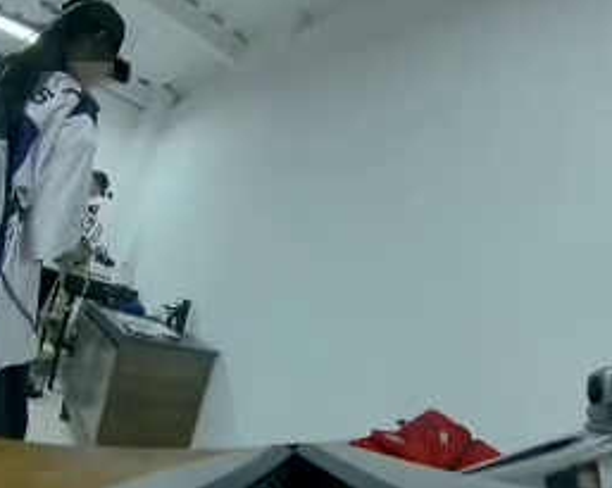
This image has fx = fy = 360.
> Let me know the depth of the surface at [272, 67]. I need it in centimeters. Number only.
230.9
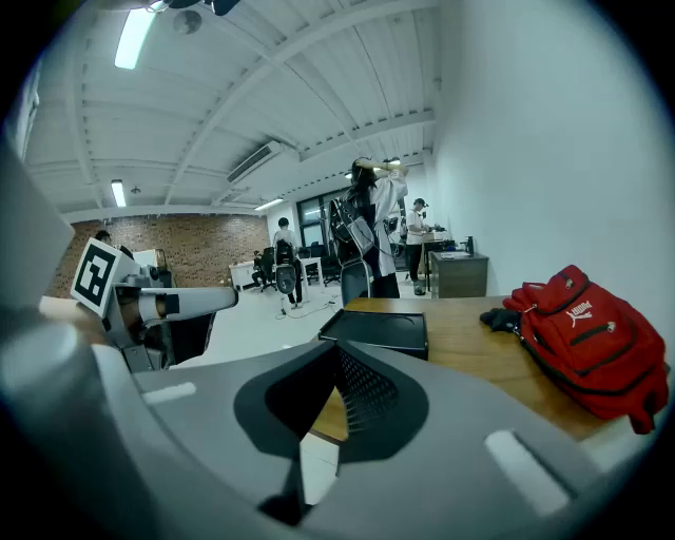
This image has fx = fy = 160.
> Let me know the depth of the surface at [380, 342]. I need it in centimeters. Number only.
31.5
